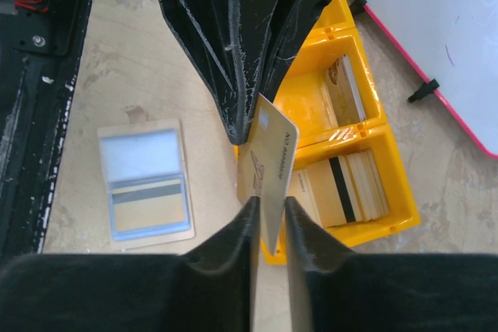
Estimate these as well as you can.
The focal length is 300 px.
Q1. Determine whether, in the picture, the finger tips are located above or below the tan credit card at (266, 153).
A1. below

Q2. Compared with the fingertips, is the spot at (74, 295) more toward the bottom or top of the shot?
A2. bottom

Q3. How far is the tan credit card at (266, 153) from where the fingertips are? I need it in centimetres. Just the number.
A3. 2.4

